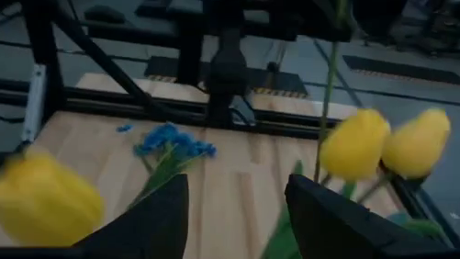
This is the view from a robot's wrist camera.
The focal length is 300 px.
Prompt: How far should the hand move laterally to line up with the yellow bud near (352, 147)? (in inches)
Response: right by 2.8 inches

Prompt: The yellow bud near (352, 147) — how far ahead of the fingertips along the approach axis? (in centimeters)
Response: roughly 6.4 centimeters

